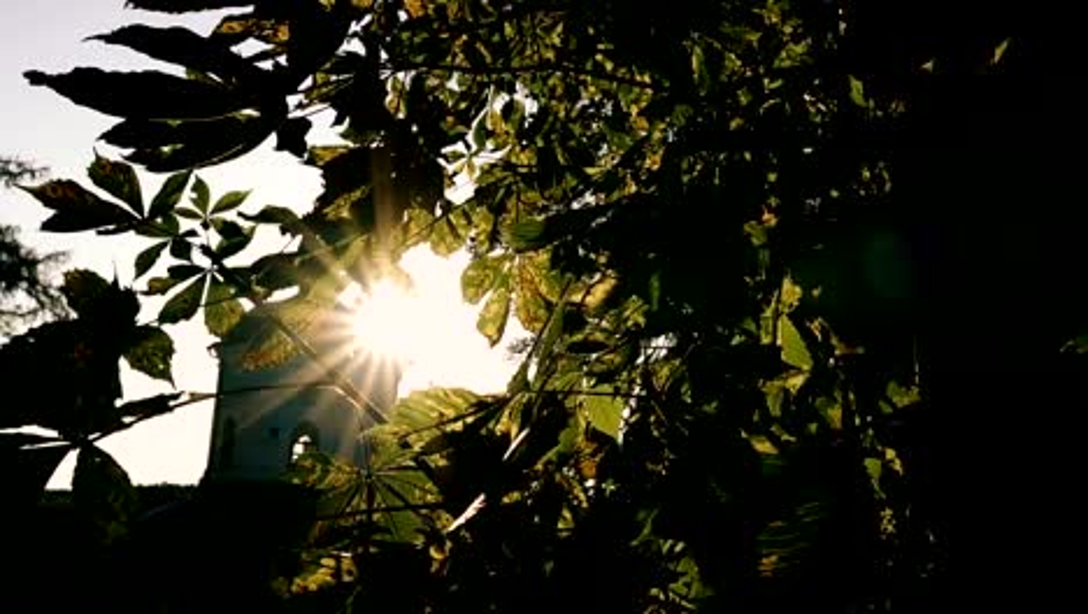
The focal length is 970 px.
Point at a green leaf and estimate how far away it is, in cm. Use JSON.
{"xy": [77, 208], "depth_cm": 79.1}
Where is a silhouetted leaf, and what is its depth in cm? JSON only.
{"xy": [142, 94], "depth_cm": 54.9}
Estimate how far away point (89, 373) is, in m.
0.679
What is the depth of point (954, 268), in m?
0.568
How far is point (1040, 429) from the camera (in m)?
0.572
